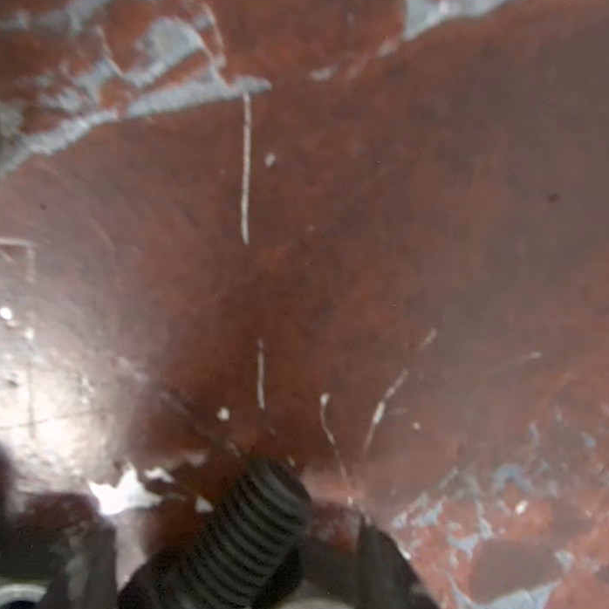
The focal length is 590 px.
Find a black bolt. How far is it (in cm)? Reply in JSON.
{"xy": [223, 571], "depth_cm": 9.7}
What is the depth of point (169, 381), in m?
0.10
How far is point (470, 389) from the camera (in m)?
0.10
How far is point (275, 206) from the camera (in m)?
0.09
